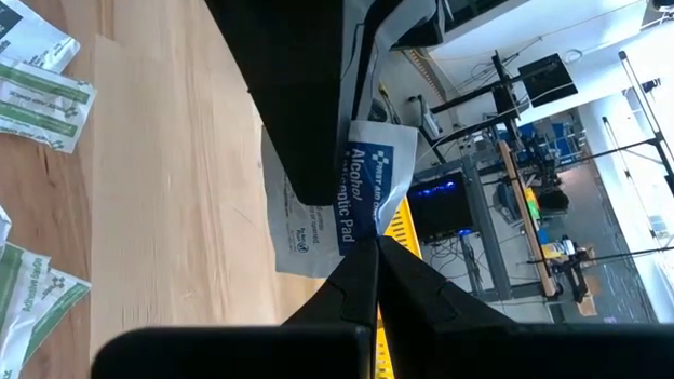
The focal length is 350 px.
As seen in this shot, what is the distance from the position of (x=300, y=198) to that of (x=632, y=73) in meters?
4.882

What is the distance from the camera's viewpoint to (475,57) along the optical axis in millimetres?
4234

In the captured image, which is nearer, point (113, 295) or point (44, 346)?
point (44, 346)

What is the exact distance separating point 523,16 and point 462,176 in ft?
7.093

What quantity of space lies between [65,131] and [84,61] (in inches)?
1.99

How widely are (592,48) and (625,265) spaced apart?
2.387 meters

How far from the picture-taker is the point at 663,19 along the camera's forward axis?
10.967 ft

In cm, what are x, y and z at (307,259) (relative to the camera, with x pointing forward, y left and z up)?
(11.4, 1.0, -2.3)

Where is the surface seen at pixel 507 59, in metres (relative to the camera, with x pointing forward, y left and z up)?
(4.086, -2.029, 1.545)

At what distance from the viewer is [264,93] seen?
0.312ft

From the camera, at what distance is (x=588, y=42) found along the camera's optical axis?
3.699 m

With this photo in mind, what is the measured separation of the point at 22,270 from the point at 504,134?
12.095ft

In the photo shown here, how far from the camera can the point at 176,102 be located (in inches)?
10.19

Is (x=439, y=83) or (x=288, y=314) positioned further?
(x=439, y=83)

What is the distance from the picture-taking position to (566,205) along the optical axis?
10.563ft

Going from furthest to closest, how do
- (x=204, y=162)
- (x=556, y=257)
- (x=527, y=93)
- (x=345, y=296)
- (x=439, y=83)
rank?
(x=439, y=83), (x=527, y=93), (x=556, y=257), (x=204, y=162), (x=345, y=296)

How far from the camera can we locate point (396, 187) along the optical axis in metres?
0.105

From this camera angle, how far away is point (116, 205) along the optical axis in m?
0.204

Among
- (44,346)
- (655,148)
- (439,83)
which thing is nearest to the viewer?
(44,346)

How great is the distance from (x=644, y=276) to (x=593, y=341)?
4869 millimetres

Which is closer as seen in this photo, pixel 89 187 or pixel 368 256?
pixel 368 256

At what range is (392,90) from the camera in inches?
126.38

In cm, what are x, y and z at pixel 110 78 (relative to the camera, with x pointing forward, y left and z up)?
(22.1, 14.3, 7.0)
